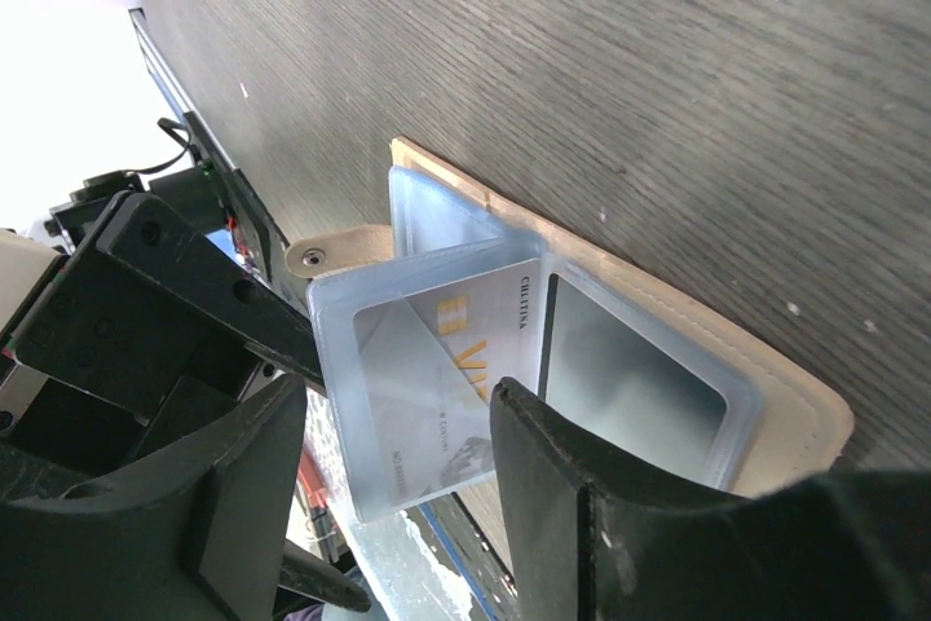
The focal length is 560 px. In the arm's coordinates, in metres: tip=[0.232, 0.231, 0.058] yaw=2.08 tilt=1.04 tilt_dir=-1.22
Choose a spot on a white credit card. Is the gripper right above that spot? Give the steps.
White credit card: at (448, 339)
Going straight down, the gripper lands at: (446, 361)
Offset right in the image ≈ -0.003 m
Offset up in the image ≈ 0.005 m
Image right, in the arm's axes = (cos(yaw), sin(yaw)) = (cos(2.08), sin(2.08)) = (-0.487, 0.873)
Image up, in the arm's axes = (-sin(yaw), cos(yaw)) = (-0.873, -0.487)
Move = offset right × image right + offset up × image up = -0.003 × (-0.487, 0.873) + 0.005 × (-0.873, -0.487) = (-0.003, -0.005) m
Goal = tip + move = (0.232, 0.231) + (-0.003, -0.005) = (0.229, 0.226) m
Distance to move = √((-0.003)² + (-0.005)²) = 0.006 m
Lined up (within 0.02 m)? 0.006 < 0.02, so yes
